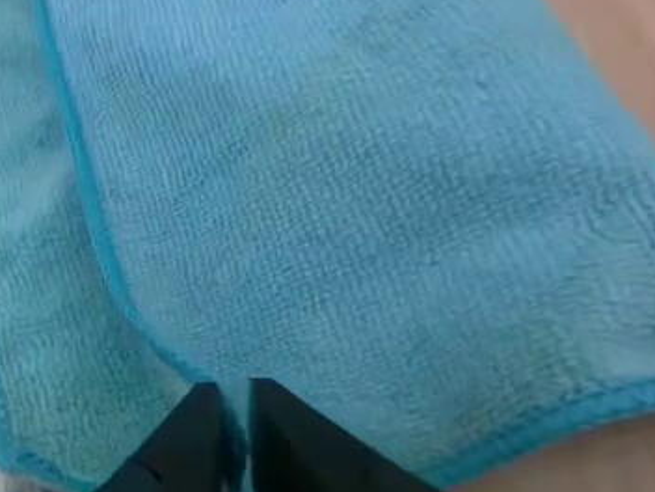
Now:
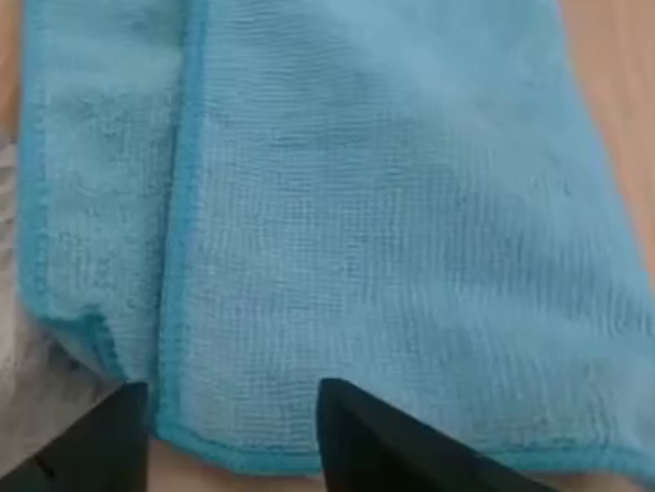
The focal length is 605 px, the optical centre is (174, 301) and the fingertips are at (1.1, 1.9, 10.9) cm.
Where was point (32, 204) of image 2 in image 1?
out of view
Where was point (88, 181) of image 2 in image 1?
[28, 318]
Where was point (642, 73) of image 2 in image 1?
out of view
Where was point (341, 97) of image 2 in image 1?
[213, 118]
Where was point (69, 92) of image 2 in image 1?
out of view
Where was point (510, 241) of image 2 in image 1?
[434, 174]
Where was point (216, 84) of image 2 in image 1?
[105, 167]
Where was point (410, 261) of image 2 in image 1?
[345, 244]
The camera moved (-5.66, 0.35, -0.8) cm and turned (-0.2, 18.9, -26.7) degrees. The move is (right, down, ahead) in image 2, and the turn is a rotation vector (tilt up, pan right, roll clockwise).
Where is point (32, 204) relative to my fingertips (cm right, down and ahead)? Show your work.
Same point in image 1: out of view, so can't triangulate
Depth ≈ 12.9 cm
Right of the camera = (x − centre x) × depth ÷ focal length = (32 − 174) × 12.9 ÷ 605 = -3.0 cm
Down from the camera = (y − centre y) × depth ÷ focal length = (204 − 301) × 12.9 ÷ 605 = -2.1 cm
Offset = (right, down, depth) − fingertips = (-3.0, -2.1, 12.9) − (1.1, 1.9, 10.9) = (-4.1, -4.0, 2.0) cm
Between the fingers? no
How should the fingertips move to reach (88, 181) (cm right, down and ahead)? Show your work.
Same point in image 1: (28, 318)
Lens distortion: small
Corrected for the turn = (28, 318) rotated by (0.2, -18.9, 26.7) degrees = (-193, 190)
Parallax in x = -193 − 88 = -281 px
Pixels from centre = -193 − 174 = -367 px
Depth = (focal length × move right − pixels from centre × move ahead) ÷ parallax = (605 × (-5.66) − (-367) × (-0.8)) ÷ (-281) = (-3424.3 − 293.6) ÷ (-281) = -3717.9 ÷ (-281) = 13.2 cm
Right of the camera = (x − centre x) × depth ÷ focal length = (88 − 174) × 13.2 ÷ 605 = -1.9 cm
Down from the camera = (y − centre y) × depth ÷ focal length = (181 − 301) × 13.2 ÷ 605 = -2.6 cm
Offset = (right, down, depth) − fingertips = (-1.9, -2.6, 13.2) − (1.1, 1.9, 10.9) = (-3.0, -4.5, 2.3) cm
Between the fingers? no
